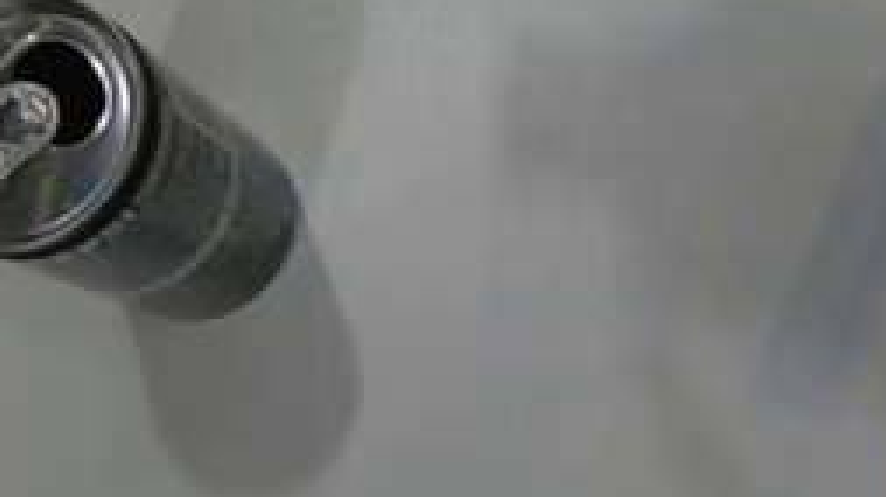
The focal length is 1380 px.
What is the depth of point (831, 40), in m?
0.345
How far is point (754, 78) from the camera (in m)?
0.346
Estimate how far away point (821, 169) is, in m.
0.336
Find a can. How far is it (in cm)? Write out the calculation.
Position in the image: (89, 152)
Opposite edges: (48, 271), (153, 61)
Size in pixels = √((153 - 48)² + (271 - 61)²) = 235 px
Physical size ≈ 4.6 cm
Distance = focal length · physical size / size in pixels = 1380 · 4.6 / 235 = 27.0 cm
